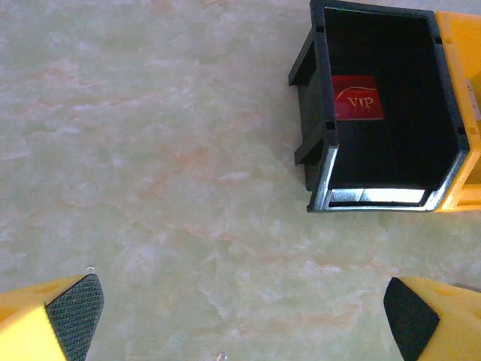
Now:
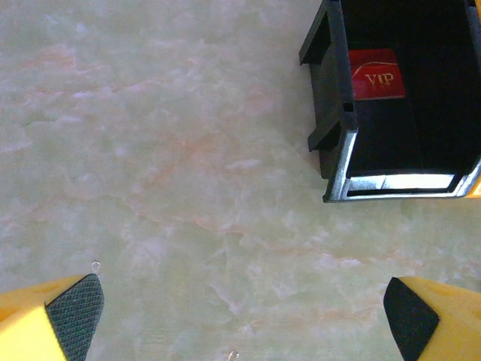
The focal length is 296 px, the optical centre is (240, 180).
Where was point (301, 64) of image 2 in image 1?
[290, 85]
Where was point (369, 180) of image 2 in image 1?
[349, 192]
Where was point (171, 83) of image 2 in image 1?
[167, 99]
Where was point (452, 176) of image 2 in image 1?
[423, 191]
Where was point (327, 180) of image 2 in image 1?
[311, 192]
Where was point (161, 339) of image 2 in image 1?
[152, 342]
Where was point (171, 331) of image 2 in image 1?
[162, 334]
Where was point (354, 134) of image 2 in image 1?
[335, 149]
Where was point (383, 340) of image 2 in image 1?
[362, 343]
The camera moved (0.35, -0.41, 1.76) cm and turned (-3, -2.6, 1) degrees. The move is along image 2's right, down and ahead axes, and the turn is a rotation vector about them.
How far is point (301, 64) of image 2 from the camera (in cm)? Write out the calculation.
In image 1: (290, 85)
Lens distortion: small
Corrected for the turn = (290, 85) rotated by (3, 2.6, -1) degrees = (303, 66)
Disparity in x = 303 − 301 = 2 px, too small to triangulate
Depth ≈ 28.7 cm
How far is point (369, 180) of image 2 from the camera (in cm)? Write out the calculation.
In image 1: (349, 192)
Lens distortion: small
Corrected for the turn = (349, 192) rotated by (3, 2.6, -1) degrees = (365, 175)
Disparity in y = 175 − 180 = -5 px, too small to triangulate
Depth ≈ 22.4 cm
